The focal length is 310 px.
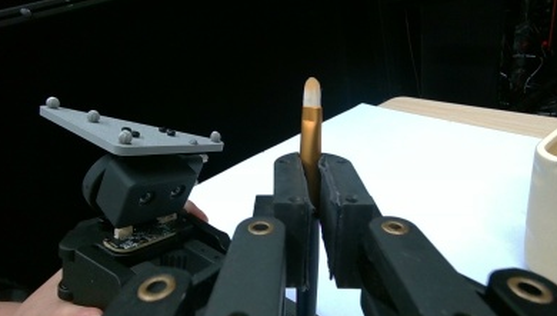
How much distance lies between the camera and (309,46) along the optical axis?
4.739ft

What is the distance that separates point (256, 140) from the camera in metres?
1.381

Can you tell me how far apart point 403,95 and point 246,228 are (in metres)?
1.630

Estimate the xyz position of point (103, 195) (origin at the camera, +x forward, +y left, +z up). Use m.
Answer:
(0.147, 0.082, -0.018)

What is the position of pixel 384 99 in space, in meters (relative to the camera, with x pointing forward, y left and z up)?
(1.554, -0.535, 0.295)

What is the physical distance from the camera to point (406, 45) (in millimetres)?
1448

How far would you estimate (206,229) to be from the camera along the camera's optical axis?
181mm

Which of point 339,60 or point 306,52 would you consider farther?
point 339,60

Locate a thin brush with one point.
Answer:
(310, 132)

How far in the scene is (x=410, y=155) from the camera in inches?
16.99

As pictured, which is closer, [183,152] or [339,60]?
[183,152]

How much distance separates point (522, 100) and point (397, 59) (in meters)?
0.716

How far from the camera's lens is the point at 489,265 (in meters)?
0.252

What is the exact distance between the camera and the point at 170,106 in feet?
3.674

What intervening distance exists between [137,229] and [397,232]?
0.139 metres

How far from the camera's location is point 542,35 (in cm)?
156.0

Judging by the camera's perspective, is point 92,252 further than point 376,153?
No

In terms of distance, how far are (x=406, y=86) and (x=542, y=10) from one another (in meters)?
0.786
